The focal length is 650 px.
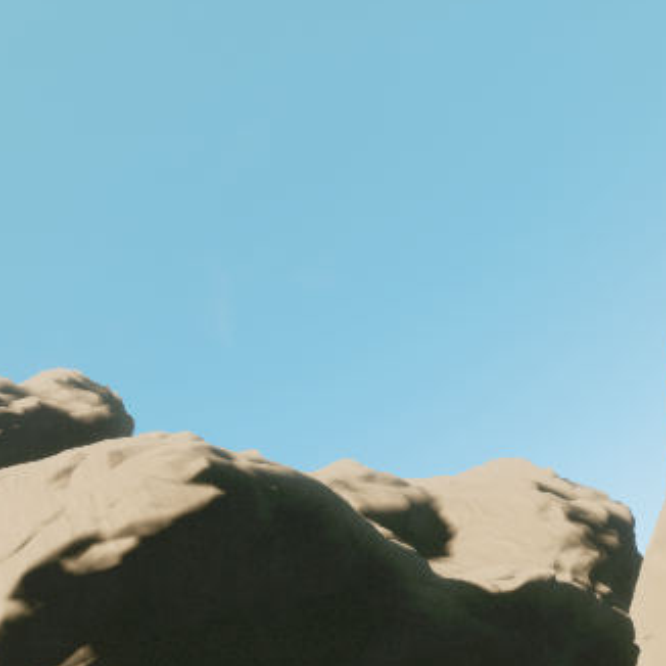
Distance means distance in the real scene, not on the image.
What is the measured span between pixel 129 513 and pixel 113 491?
138 inches

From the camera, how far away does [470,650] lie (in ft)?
157

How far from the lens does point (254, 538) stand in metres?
41.6

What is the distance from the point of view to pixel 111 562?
33.0m

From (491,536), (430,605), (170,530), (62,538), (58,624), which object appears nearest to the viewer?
(58,624)

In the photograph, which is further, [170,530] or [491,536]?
[491,536]

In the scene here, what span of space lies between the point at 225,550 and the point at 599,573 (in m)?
47.6

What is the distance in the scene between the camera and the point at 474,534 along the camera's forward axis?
75915 mm

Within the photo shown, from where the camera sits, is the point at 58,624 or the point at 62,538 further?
the point at 62,538

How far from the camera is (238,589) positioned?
127ft

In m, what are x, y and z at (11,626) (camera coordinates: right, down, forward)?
(-16.92, 15.45, 30.39)

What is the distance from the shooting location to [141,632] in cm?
3201

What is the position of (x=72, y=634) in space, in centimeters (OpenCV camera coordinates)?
(-1388, 1611, 3120)

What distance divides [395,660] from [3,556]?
26682 millimetres

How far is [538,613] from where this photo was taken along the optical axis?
56.5 meters

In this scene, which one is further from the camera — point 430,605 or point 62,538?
point 430,605

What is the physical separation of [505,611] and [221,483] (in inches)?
1144

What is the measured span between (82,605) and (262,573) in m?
12.6

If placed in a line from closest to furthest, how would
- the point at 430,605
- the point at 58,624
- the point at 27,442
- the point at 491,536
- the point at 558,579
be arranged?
1. the point at 58,624
2. the point at 430,605
3. the point at 27,442
4. the point at 558,579
5. the point at 491,536

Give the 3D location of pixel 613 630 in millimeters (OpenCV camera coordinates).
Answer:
(24809, 27229, 59742)

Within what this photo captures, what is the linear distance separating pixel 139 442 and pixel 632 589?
2369 inches

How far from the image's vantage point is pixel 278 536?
142 feet

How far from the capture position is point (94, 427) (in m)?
64.2
